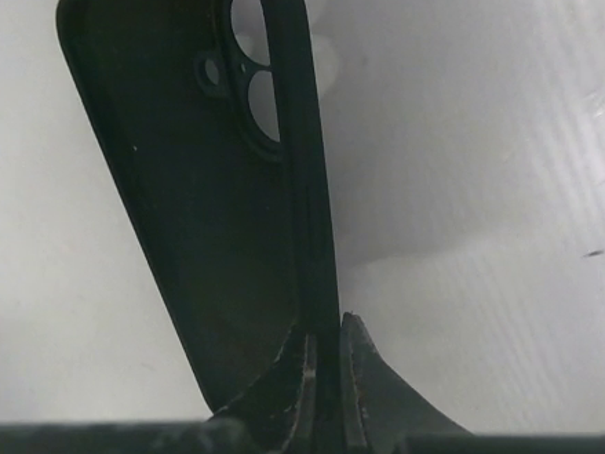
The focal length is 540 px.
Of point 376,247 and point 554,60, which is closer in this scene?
point 554,60

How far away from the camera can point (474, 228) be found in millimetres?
149

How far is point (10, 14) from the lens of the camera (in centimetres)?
15.4

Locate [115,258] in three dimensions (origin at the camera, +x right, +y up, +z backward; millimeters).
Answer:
(-63, -11, -186)

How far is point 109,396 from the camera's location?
222 millimetres

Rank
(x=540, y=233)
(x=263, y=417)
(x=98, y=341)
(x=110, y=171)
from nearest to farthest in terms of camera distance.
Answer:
(x=263, y=417) → (x=540, y=233) → (x=110, y=171) → (x=98, y=341)

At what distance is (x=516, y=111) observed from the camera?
0.132 m

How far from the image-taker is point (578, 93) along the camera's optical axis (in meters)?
0.127

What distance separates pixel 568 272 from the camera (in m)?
0.148

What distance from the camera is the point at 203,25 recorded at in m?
0.140

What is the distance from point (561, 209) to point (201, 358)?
0.128 m

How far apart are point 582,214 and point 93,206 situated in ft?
0.482

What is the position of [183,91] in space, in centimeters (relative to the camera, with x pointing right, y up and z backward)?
(-3.1, 3.6, -14.9)

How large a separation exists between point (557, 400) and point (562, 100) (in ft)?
0.328

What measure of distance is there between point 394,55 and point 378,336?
0.289 feet

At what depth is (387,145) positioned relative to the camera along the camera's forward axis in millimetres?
144

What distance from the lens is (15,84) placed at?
0.535ft

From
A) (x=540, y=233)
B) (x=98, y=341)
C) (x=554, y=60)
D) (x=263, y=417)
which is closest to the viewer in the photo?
(x=263, y=417)

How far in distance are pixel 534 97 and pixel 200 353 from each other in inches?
5.32

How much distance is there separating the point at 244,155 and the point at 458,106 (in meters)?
0.058

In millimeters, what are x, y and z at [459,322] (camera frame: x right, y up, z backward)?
(49, -30, -164)

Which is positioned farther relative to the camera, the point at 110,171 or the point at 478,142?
the point at 110,171
